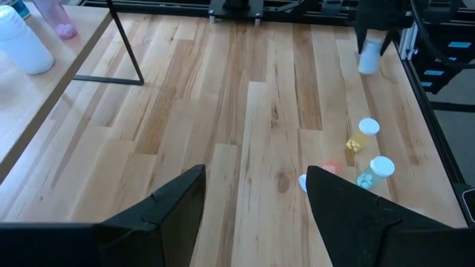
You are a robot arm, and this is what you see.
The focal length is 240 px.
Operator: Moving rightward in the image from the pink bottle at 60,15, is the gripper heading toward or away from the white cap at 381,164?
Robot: Toward.
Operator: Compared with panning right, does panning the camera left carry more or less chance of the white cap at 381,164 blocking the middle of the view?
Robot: Less.
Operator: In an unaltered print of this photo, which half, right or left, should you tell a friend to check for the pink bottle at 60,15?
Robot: Left.
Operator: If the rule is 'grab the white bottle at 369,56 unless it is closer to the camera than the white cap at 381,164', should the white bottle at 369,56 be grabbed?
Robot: Yes.
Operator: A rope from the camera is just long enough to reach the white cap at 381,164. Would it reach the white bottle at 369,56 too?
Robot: No.
